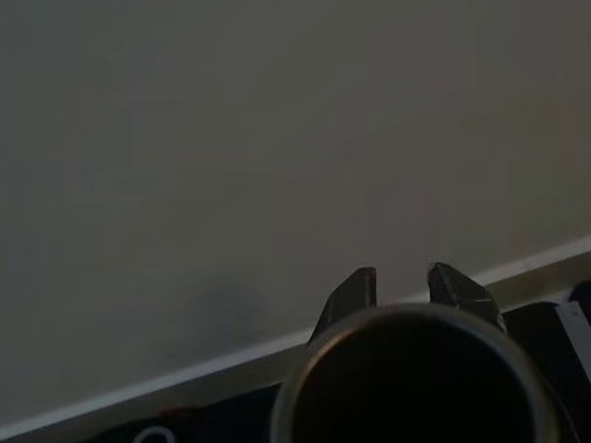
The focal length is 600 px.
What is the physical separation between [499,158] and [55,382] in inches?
21.29

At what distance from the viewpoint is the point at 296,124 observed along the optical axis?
1.455 feet

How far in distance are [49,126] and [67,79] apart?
4.1 centimetres

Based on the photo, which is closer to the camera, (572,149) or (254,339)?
(572,149)

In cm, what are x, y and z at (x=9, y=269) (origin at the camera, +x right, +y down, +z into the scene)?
(-23.4, 4.0, 52.3)

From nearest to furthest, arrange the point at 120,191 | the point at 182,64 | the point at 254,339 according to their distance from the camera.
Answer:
the point at 182,64
the point at 120,191
the point at 254,339

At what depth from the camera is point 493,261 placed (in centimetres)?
65.2

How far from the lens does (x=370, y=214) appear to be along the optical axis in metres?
0.536

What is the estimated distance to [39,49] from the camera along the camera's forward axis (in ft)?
1.225

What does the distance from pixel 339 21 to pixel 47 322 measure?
0.406 metres

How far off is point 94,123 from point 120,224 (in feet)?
0.344

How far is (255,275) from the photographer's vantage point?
586 mm

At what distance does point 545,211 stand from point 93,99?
43.0 centimetres

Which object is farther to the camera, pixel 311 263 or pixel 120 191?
pixel 311 263

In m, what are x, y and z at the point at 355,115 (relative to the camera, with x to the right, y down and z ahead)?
(0.045, -0.078, 0.445)

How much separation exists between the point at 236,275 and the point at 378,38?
0.907 feet

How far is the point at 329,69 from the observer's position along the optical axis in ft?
1.344

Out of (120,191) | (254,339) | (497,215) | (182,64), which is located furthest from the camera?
(254,339)

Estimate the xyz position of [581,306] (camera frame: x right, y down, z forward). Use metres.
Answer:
(0.346, 0.103, 0.691)

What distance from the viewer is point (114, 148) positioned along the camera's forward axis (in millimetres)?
438

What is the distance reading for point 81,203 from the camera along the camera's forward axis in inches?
18.72

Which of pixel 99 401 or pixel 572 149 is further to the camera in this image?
pixel 99 401

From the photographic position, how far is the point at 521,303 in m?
0.715
